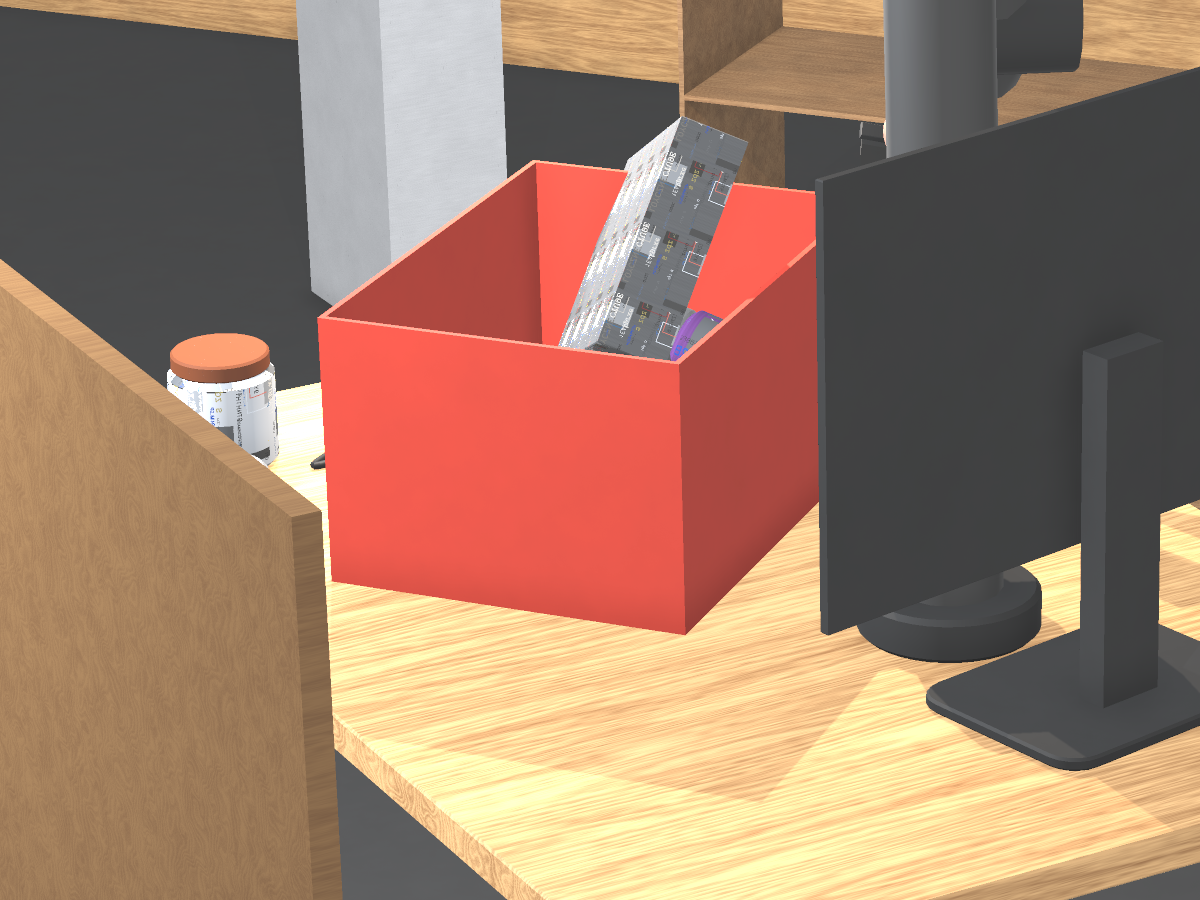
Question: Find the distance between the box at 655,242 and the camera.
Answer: I'd estimate 12.2 ft.

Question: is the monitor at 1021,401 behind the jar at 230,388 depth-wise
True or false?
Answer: false

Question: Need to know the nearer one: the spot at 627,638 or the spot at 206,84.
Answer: Going with the spot at 627,638.

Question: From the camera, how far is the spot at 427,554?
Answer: It's roughly 12.1 ft from the lens.

